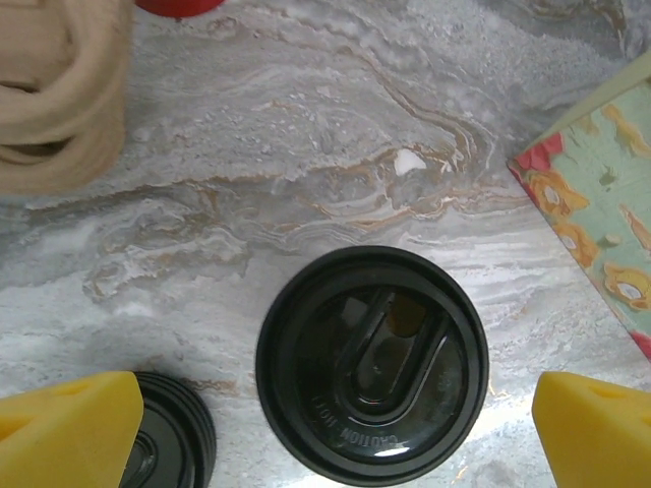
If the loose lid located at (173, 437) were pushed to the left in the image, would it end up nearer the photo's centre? no
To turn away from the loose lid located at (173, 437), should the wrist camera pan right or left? right
